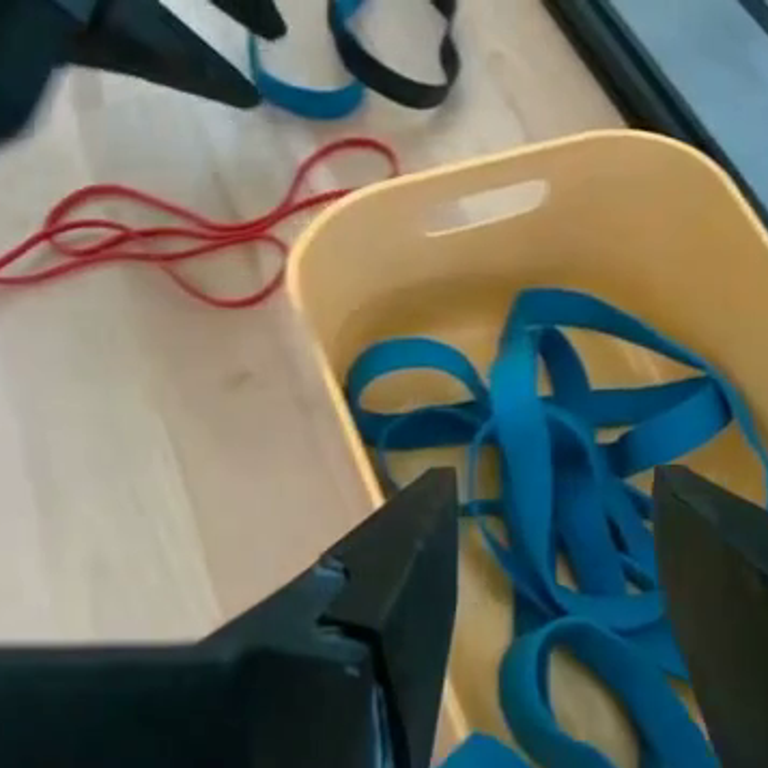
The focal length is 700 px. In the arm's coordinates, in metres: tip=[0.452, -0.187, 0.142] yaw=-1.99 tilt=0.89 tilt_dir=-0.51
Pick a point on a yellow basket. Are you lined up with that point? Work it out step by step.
Yellow basket: at (504, 183)
Going straight down, the gripper lands at: (465, 646)
Offset right in the image ≈ 0.004 m
Offset up in the image ≈ 0.129 m
Image right, in the arm's axes = (cos(yaw), sin(yaw)) = (cos(-1.99), sin(-1.99)) = (-0.407, -0.913)
Image up, in the arm's axes = (-sin(yaw), cos(yaw)) = (0.913, -0.407)
Move = offset right × image right + offset up × image up = 0.004 × (-0.407, -0.913) + 0.129 × (0.913, -0.407) = (0.116, -0.056) m
Target = tip + move = (0.452, -0.187) + (0.116, -0.056) = (0.568, -0.243) m
Length of the move = √(0.116² + (-0.056)²) = 0.129 m
Lined up (within 0.02 m)? 0.129 ≥ 0.02, so no
